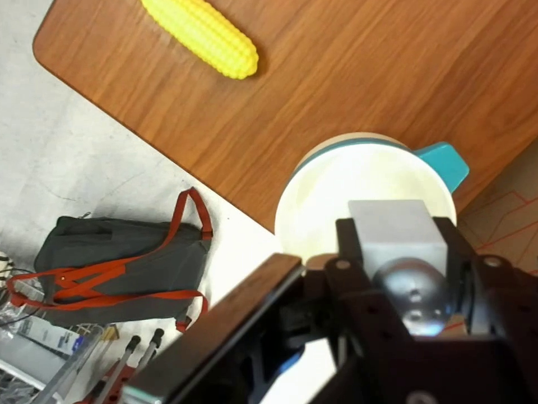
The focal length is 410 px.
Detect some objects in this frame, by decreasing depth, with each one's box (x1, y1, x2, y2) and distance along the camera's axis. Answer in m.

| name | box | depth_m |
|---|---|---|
| dark gray bag | [7, 188, 212, 329] | 0.940 |
| yellow corn cob | [141, 0, 258, 79] | 0.267 |
| white teal pot | [275, 132, 469, 261] | 0.212 |

